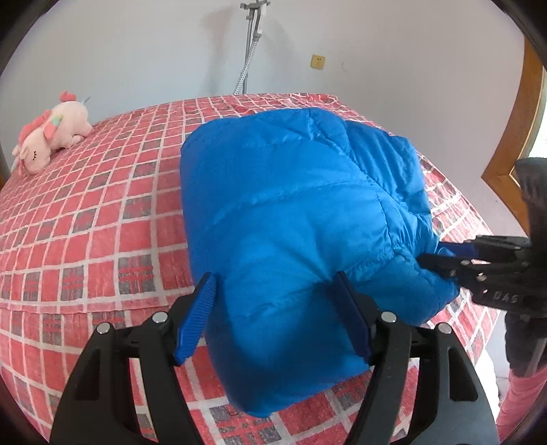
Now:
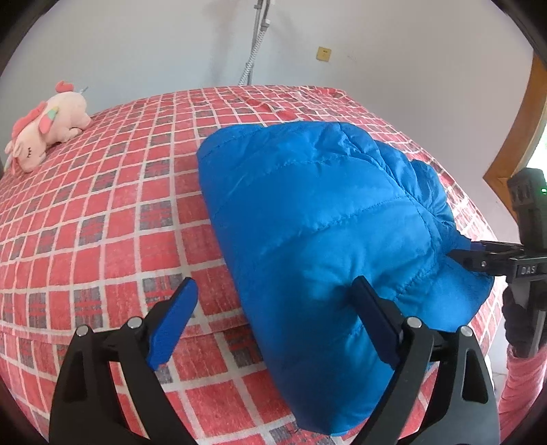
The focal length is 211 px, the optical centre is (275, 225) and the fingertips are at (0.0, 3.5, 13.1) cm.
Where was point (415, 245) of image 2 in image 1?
[364, 230]
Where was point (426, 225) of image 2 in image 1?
[383, 212]
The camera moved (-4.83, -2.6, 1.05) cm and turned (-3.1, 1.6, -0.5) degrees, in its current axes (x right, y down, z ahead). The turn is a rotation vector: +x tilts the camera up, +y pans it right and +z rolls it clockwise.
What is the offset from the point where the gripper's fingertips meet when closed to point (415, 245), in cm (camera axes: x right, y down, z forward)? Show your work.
Match in image 1: (364, 230)
Lens distortion: too large to triangulate
Estimated depth ≈ 13.3 cm
Right of the camera ≈ 10.6 cm
Down from the camera ≈ 1.6 cm
From the fingertips = (right, down, depth) - fingertips = (10.6, 1.6, 13.3) - (0.0, 3.5, 13.1) = (10.6, -1.9, 0.2) cm
Between the fingers? no
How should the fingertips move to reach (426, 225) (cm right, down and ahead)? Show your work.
Match in image 1: (383, 212)
Lens distortion: too large to triangulate
Estimated depth ≈ 14.8 cm
Right of the camera ≈ 13.1 cm
Down from the camera ≈ 0.1 cm
From the fingertips = (right, down, depth) - fingertips = (13.1, 0.1, 14.8) - (0.0, 3.5, 13.1) = (13.1, -3.4, 1.7) cm
Between the fingers? no
